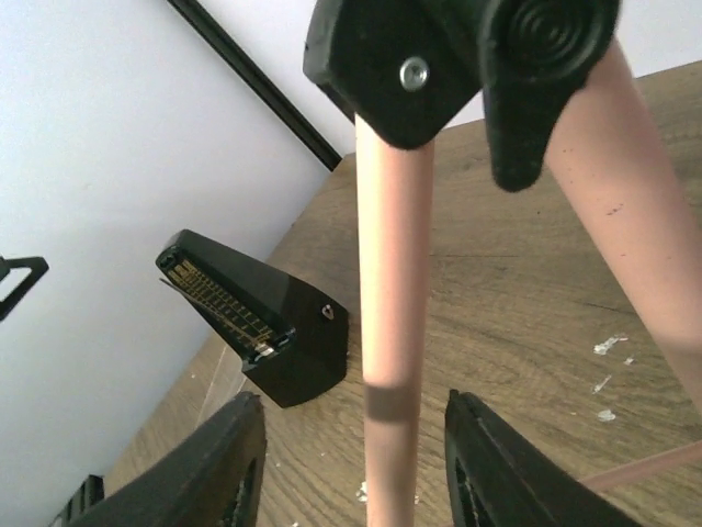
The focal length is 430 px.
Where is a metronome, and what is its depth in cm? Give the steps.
Pixel: (286, 329)
Endpoints: (175, 235), (339, 381)
Size in the image = √((339 − 175)² + (381 − 235)²) = 220 px
Actual size ≈ 20.7 cm
Depth = focal length × actual size ÷ size in the image = 430 × 20.7 ÷ 220 = 40.5 cm
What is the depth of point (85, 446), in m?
0.710
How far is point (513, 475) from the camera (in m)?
0.060
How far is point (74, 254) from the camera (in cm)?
68.3
